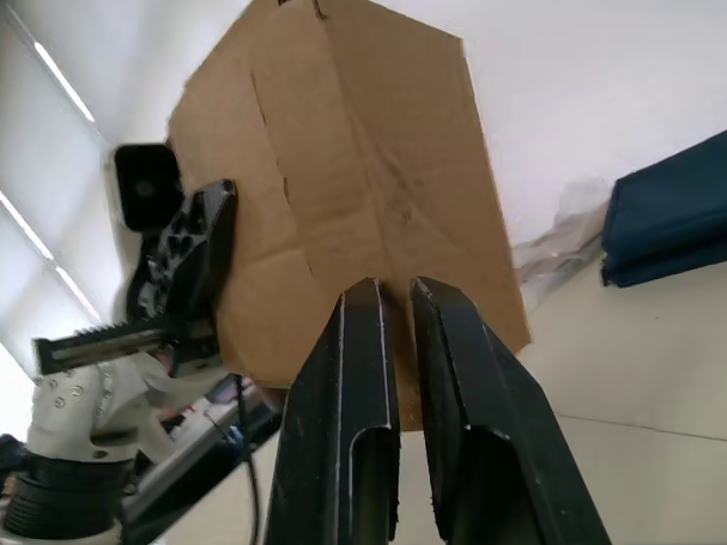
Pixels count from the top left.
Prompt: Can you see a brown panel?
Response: yes

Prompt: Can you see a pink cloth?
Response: no

